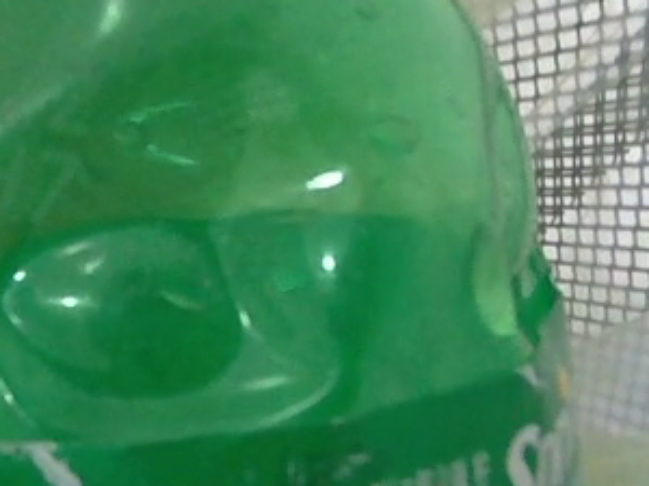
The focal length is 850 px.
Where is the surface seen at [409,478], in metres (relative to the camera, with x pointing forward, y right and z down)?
(0.055, 0.005, 0.014)

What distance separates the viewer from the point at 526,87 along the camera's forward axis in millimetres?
135

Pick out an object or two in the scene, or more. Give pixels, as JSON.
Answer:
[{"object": "green Sprite bottle", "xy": [184, 294]}]

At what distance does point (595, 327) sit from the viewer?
0.144 metres

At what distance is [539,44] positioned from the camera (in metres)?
0.130

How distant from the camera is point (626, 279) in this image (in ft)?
0.450

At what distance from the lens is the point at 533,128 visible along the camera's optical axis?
13.7 cm

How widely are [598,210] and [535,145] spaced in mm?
14

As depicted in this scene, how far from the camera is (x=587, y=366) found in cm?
14.7

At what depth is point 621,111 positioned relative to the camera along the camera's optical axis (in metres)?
0.127

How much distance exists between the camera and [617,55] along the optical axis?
0.124m

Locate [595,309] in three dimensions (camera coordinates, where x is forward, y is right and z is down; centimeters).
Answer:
(14.3, 4.3, 1.0)
